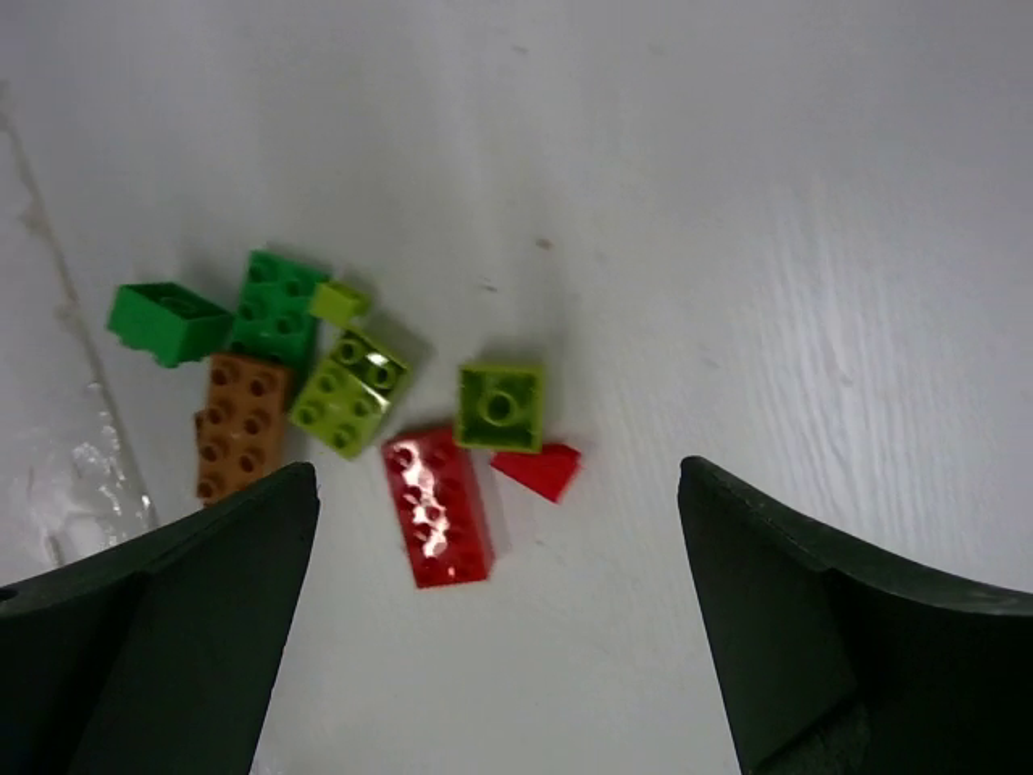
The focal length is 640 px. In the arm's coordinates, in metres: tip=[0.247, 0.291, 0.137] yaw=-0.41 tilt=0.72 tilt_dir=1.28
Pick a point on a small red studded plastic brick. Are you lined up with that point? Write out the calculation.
Small red studded plastic brick: pixel (436, 493)
Spot straight below the gripper: (532, 404)
Gap right in the image ≈ -0.039 m
Gap up in the image ≈ -0.038 m
Image right, in the arm's axes = (cos(yaw), sin(yaw)) = (cos(-0.41), sin(-0.41)) = (0.917, -0.399)
Image up, in the arm's axes = (-sin(yaw), cos(yaw)) = (0.399, 0.917)
Move = gap right × image right + gap up × image up = -0.039 × (0.917, -0.399) + (-0.038) × (0.399, 0.917) = (-0.051, -0.019) m
Target = tip + move = (0.247, 0.291) + (-0.051, -0.019) = (0.196, 0.272) m
Distance to move = √((-0.051)² + (-0.019)²) = 0.054 m
Lined up (within 0.02 m)? 0.054 ≥ 0.02, so no
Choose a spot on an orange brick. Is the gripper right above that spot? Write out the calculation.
Orange brick: pixel (242, 427)
Spot straight below the gripper: (532, 404)
Gap right in the image ≈ -0.115 m
Gap up in the image ≈ -0.010 m
Image right, in the arm's axes = (cos(yaw), sin(yaw)) = (cos(-0.41), sin(-0.41)) = (0.917, -0.399)
Image up, in the arm's axes = (-sin(yaw), cos(yaw)) = (0.399, 0.917)
Move = gap right × image right + gap up × image up = -0.115 × (0.917, -0.399) + (-0.010) × (0.399, 0.917) = (-0.109, 0.037) m
Target = tip + move = (0.247, 0.291) + (-0.109, 0.037) = (0.138, 0.328) m
Distance to move = √((-0.109)² + 0.037²) = 0.115 m
Lined up (within 0.02 m)? 0.115 ≥ 0.02, so no
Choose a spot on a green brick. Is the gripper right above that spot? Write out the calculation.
Green brick: pixel (163, 318)
Spot straight below the gripper: (532, 404)
Gap right in the image ≈ -0.140 m
Gap up in the image ≈ 0.034 m
Image right, in the arm's axes = (cos(yaw), sin(yaw)) = (cos(-0.41), sin(-0.41)) = (0.917, -0.399)
Image up, in the arm's axes = (-sin(yaw), cos(yaw)) = (0.399, 0.917)
Move = gap right × image right + gap up × image up = -0.140 × (0.917, -0.399) + 0.034 × (0.399, 0.917) = (-0.115, 0.087) m
Target = tip + move = (0.247, 0.291) + (-0.115, 0.087) = (0.132, 0.378) m
Distance to move = √((-0.115)² + 0.087²) = 0.144 m
Lined up (within 0.02 m)? 0.144 ≥ 0.02, so no
